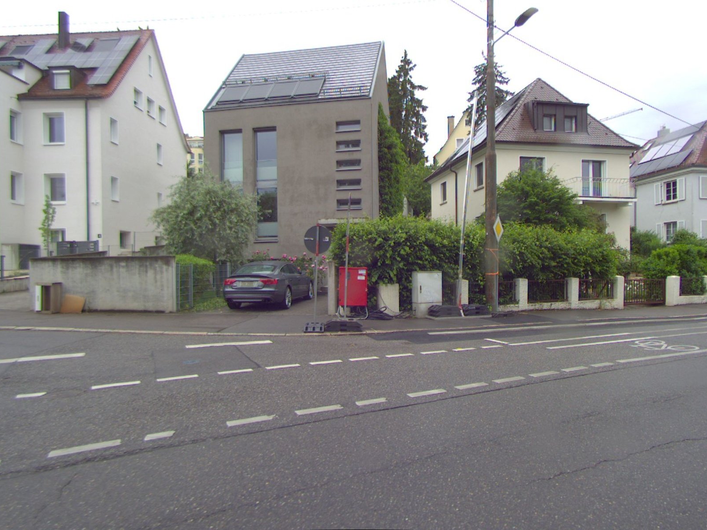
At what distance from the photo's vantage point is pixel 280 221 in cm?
1950

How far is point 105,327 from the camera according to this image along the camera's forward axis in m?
9.15

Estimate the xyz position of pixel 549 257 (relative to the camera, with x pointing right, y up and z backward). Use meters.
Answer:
(6.62, 0.25, -14.58)

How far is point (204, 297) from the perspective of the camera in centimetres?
1527

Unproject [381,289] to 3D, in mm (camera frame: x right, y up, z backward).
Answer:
(741, -616, -11656)

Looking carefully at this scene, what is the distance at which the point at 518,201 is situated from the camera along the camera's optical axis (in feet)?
62.2

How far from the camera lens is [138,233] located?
85.7 feet

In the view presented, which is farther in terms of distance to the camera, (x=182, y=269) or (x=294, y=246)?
(x=294, y=246)

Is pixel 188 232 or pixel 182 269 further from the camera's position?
pixel 188 232

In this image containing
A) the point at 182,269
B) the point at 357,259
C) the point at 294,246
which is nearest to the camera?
the point at 357,259

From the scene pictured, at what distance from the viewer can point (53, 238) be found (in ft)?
76.4

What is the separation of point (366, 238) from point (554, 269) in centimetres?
714

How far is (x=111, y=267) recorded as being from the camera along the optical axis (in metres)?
12.3

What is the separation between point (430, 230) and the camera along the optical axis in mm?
12539

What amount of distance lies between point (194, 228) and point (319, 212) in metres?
5.85

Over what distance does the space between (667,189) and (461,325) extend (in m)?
32.2

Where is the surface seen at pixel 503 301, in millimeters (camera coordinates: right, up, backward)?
(4688, -1096, -13511)

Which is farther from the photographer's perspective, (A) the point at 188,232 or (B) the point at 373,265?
(A) the point at 188,232

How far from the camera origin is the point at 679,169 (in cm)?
3154

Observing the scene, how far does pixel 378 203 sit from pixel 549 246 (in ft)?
29.4

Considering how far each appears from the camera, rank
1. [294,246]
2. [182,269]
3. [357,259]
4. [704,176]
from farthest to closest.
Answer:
[704,176] > [294,246] > [182,269] > [357,259]

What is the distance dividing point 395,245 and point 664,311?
985 centimetres

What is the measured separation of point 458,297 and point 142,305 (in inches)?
352
